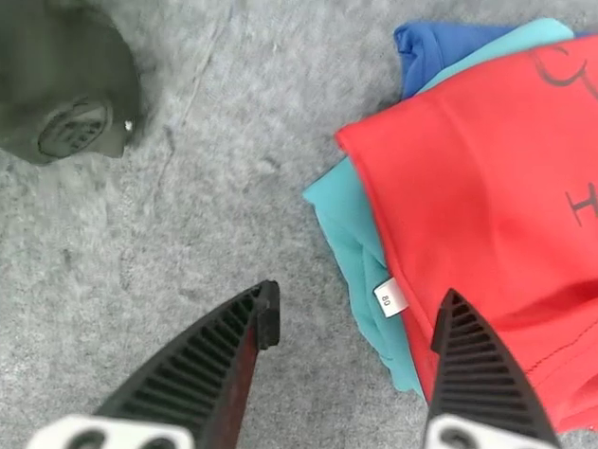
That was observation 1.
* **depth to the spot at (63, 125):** 0.18 metres.
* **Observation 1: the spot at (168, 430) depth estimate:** 0.07 metres.
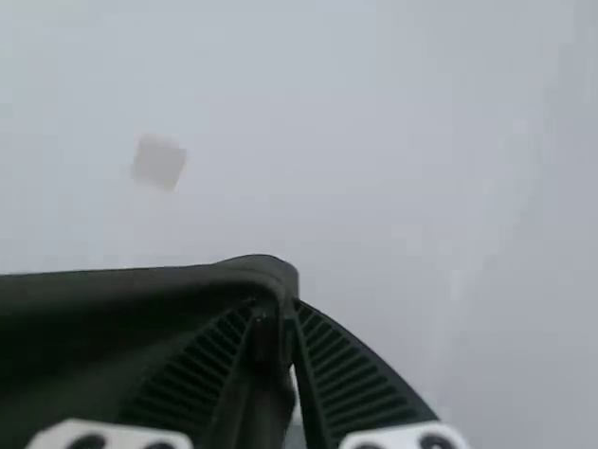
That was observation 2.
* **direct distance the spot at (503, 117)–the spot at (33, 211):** 0.60 metres.
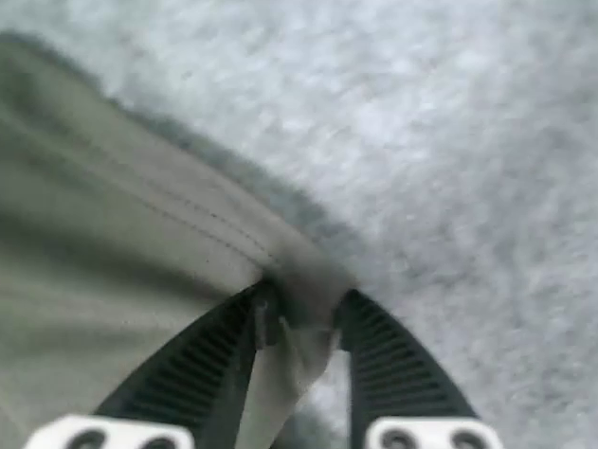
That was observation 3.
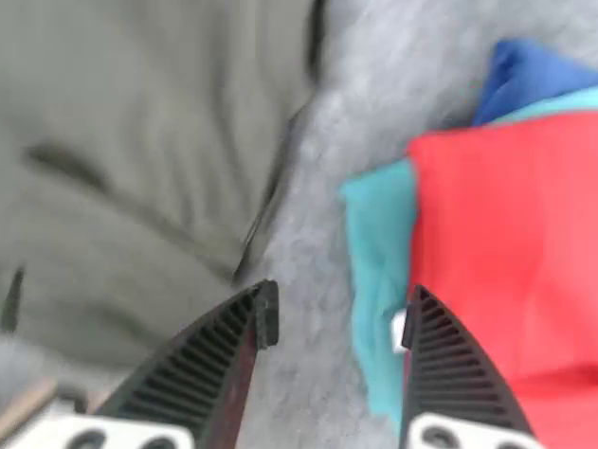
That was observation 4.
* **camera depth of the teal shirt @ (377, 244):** 0.20 metres.
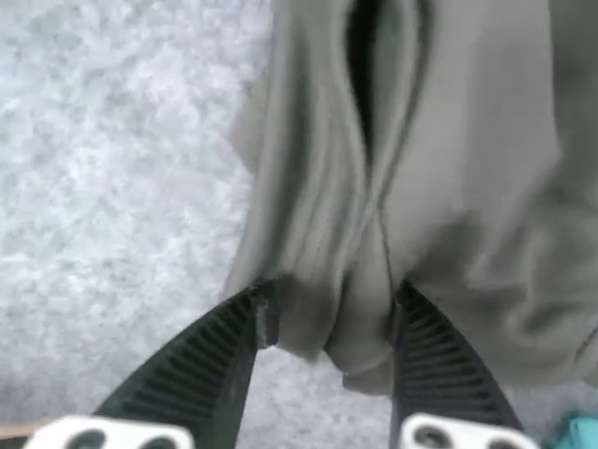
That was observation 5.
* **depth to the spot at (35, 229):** 0.13 metres.
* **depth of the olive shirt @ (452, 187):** 0.12 metres.
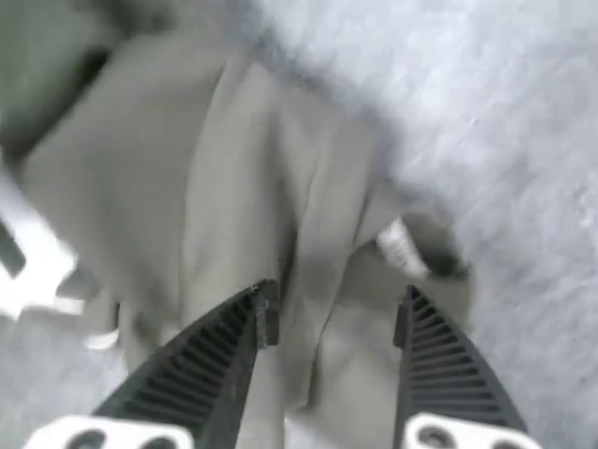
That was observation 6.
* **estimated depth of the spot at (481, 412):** 0.08 metres.
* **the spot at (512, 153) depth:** 0.16 metres.
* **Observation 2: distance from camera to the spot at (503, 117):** 0.54 metres.
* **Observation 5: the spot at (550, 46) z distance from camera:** 0.11 metres.
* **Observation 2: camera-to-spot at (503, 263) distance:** 0.57 metres.
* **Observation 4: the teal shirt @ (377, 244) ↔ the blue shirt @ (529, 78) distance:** 0.09 metres.
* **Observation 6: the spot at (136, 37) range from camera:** 0.14 metres.
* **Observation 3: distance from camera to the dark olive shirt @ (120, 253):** 0.13 metres.
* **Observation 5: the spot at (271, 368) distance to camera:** 0.15 metres.
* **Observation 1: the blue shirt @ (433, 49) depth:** 0.19 metres.
